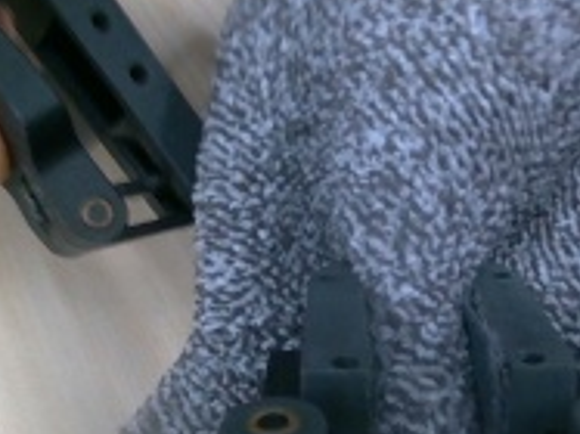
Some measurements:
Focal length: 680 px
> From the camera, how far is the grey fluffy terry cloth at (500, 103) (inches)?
4.2
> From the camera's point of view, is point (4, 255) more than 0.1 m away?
Yes.
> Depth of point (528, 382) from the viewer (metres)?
0.070
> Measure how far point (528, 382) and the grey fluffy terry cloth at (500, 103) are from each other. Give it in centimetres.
5.1
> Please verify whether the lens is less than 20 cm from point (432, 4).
Yes.
